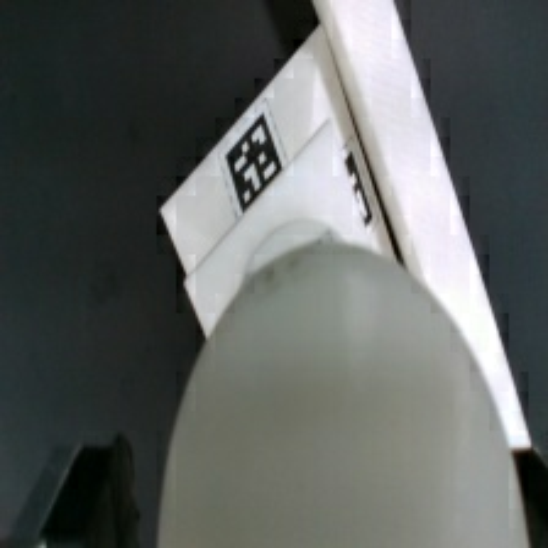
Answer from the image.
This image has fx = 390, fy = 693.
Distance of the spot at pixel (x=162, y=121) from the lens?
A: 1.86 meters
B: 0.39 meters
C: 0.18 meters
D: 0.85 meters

C: 0.18 meters

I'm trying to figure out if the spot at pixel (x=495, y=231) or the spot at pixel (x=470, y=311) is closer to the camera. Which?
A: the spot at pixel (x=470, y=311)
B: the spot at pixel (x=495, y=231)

A: the spot at pixel (x=470, y=311)

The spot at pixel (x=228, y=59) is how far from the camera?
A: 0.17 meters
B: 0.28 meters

A: 0.17 meters

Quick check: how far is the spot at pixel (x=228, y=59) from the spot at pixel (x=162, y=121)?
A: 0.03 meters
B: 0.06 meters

A: 0.03 meters

